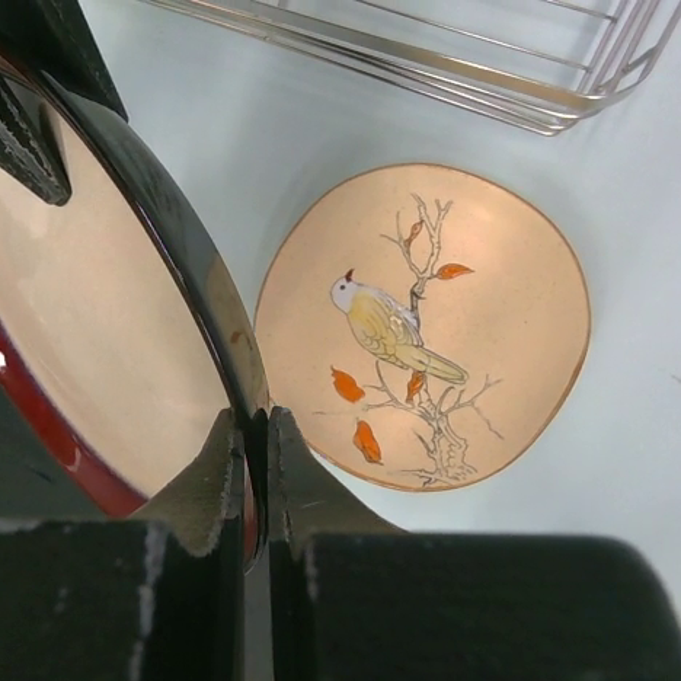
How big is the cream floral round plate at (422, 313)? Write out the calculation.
Physical size ≈ 20.1 cm
Edge pixels: (337, 465), (503, 189)
Apparent size = √((503 − 337)² + (465 − 189)²) = 322 px
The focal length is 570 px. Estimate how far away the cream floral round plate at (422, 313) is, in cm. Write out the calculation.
Distance from the camera = focal length × physical size ÷ apparent size = 570 × 20.1 ÷ 322 = 35.6 cm
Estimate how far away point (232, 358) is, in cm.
11.9
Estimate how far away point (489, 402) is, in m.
0.360
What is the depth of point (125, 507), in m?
0.239
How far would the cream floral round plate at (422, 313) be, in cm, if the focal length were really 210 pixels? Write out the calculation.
Distance from the camera = focal length × physical size ÷ apparent size = 210 × 20.1 ÷ 322 = 13.1 cm
